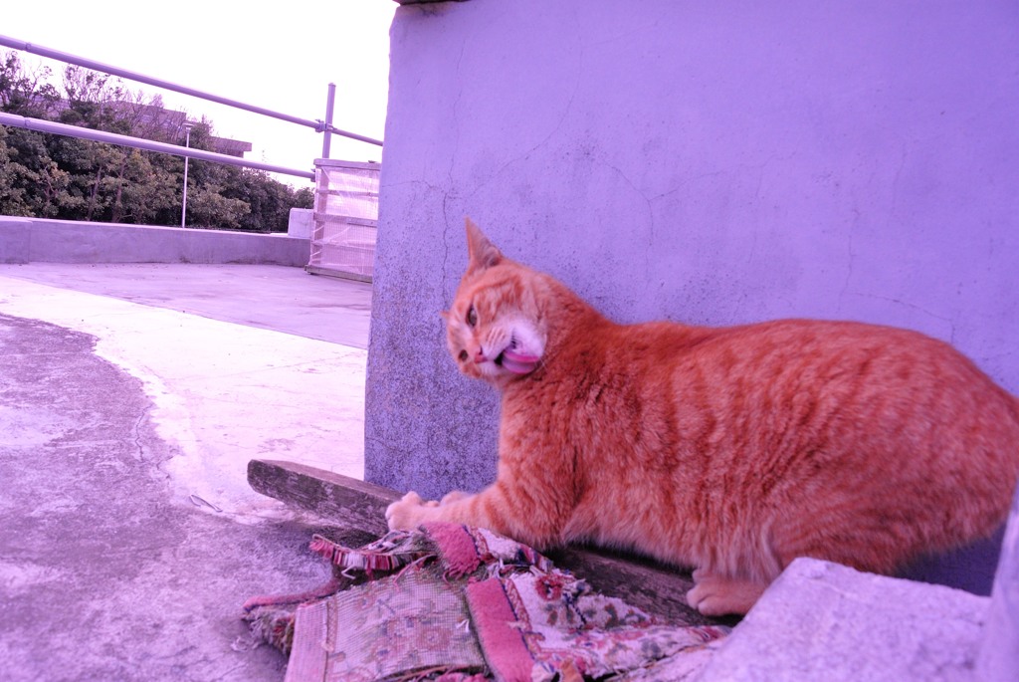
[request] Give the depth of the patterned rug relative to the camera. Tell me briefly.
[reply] It's 66.9 centimetres away.
